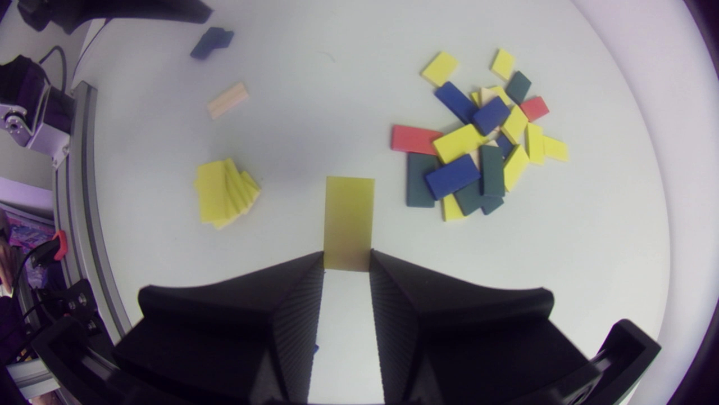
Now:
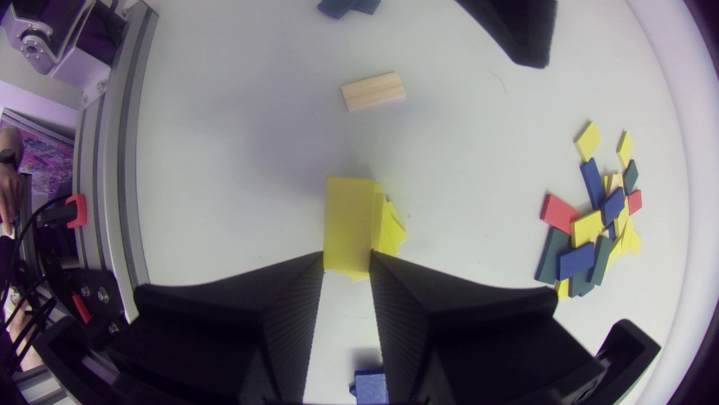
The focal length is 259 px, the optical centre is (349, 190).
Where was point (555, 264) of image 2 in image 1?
[425, 185]
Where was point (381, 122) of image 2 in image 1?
[235, 119]
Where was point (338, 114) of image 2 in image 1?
[208, 123]
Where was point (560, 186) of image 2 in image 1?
[410, 116]
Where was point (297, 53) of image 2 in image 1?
[181, 92]
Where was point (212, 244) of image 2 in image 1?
[147, 239]
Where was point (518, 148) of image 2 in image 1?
[351, 98]
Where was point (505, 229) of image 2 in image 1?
[353, 167]
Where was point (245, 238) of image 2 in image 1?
[165, 227]
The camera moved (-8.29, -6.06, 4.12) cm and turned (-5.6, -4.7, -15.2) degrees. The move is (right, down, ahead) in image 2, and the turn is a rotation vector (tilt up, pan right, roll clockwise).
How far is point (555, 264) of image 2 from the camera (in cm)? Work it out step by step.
Match in image 1: (425, 185)
Lens distortion: too large to triangulate
Depth ≈ 14.5 cm
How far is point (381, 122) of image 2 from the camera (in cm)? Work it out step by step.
Match in image 1: (235, 119)
Lens distortion: too large to triangulate
Depth ≈ 16.4 cm
